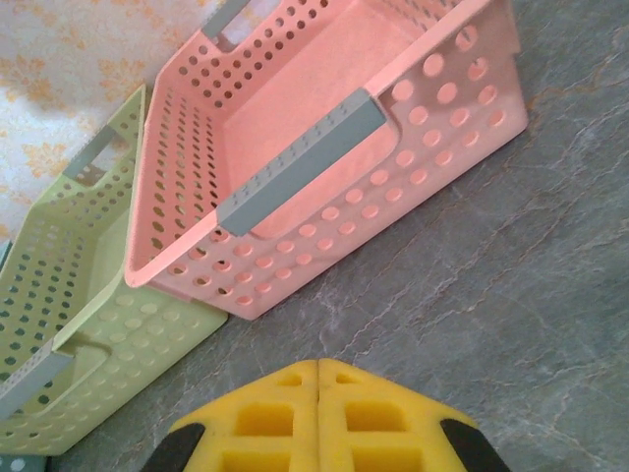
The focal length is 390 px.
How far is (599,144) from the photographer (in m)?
0.17

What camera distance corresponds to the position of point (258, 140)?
1.158 ft

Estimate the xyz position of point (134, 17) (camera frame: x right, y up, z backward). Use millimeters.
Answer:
(-175, 205, -362)

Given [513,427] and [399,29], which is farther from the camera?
[399,29]

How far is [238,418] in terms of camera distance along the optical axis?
6.8cm

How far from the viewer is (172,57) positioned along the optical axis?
1.241 ft

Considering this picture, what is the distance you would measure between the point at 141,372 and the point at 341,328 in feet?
0.50

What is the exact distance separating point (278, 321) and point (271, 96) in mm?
241

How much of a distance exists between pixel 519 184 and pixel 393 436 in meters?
0.16

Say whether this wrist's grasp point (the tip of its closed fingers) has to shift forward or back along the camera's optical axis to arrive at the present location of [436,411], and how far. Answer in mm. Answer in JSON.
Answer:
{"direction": "back", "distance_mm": 27}

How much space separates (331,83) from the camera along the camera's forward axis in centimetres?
32.4

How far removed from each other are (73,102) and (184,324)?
0.31 m

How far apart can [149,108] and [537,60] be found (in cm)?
29.0

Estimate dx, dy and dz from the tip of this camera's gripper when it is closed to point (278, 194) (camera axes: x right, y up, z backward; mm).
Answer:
(-17, 51, -64)

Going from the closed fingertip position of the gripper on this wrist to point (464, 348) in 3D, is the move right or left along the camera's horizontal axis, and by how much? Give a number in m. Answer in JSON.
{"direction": "right", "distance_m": 0.060}

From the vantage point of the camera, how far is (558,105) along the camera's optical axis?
7.38 inches

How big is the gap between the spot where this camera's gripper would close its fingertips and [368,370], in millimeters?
94

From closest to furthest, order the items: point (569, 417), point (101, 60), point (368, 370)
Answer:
1. point (569, 417)
2. point (368, 370)
3. point (101, 60)

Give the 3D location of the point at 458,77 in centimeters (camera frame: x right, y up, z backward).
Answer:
(5.6, 6.2, -15.2)

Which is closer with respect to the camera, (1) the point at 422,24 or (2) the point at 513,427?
(2) the point at 513,427

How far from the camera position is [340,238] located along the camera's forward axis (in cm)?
20.5

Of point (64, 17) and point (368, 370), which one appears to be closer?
point (368, 370)

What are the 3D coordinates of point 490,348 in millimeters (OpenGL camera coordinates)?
(69, -46, -152)

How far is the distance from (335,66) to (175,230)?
20.1 cm

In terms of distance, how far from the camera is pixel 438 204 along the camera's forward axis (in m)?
0.20

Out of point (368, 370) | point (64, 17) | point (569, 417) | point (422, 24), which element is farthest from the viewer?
point (64, 17)

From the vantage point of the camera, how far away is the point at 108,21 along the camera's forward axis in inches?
14.19
